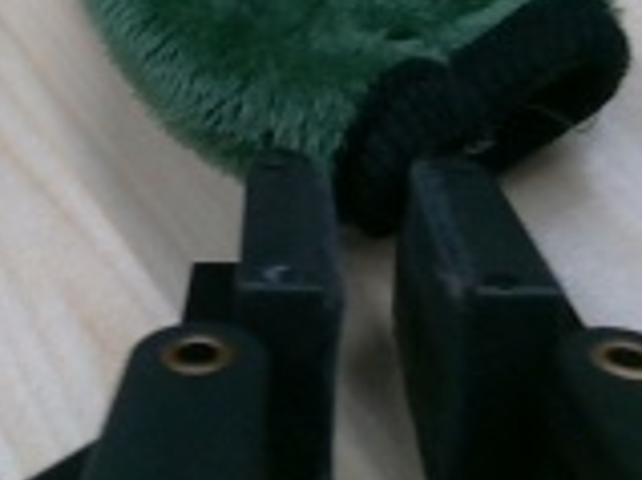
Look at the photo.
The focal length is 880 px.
Give me the depth of pixel [135, 34]. Measure in cm. Approximately 10.1 centimeters
Compare the depth of the black cuff @ [490, 98] and pixel [155, 231]; which is closer to the camera? The black cuff @ [490, 98]
Which lies at the greater depth: pixel [462, 344] or pixel [62, 437]? Pixel [62, 437]
